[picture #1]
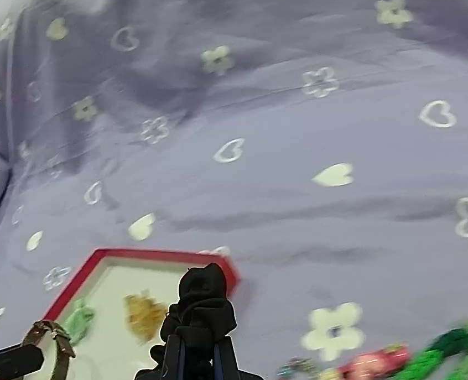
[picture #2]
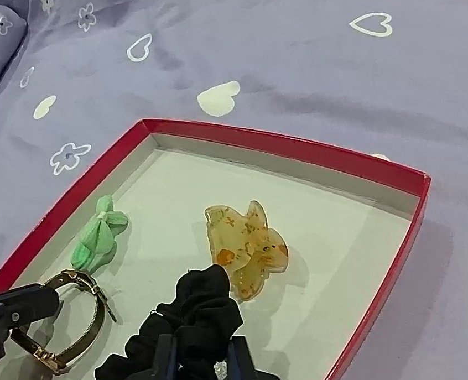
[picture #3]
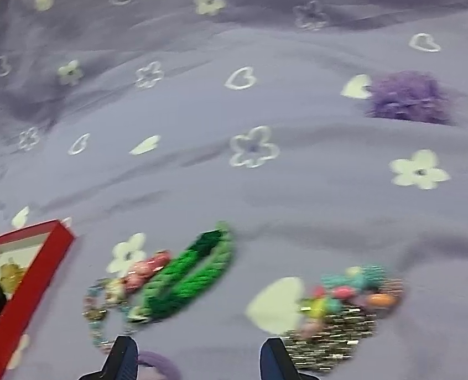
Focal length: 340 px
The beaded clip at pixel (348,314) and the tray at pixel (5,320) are 29 cm apart.
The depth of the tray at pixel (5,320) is 24 cm.
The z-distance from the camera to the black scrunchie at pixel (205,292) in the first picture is 13 cm.
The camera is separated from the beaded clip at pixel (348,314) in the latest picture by 17 cm.
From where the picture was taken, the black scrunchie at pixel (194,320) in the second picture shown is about 12 cm away.
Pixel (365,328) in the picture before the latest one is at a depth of 11 cm.
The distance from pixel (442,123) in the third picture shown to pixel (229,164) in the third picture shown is 19 cm.
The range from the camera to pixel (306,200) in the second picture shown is 18 cm.
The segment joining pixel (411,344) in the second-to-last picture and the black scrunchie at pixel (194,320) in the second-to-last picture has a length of 9 cm.
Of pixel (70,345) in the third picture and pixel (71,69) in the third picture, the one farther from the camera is pixel (71,69) in the third picture.
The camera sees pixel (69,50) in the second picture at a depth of 42 cm.
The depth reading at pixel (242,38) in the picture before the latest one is 29 cm.
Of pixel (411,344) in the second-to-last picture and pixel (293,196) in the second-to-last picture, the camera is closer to pixel (411,344) in the second-to-last picture.
